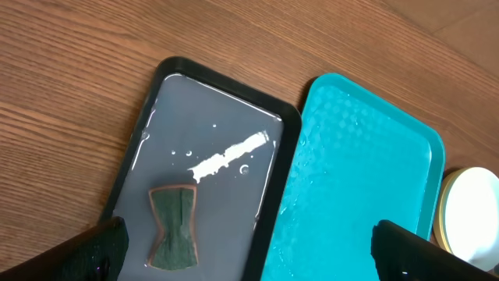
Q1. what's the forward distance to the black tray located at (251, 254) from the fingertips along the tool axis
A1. 0.154 meters

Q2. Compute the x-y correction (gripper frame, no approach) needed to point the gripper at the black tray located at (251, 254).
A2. right 0.001 meters and down 0.198 meters

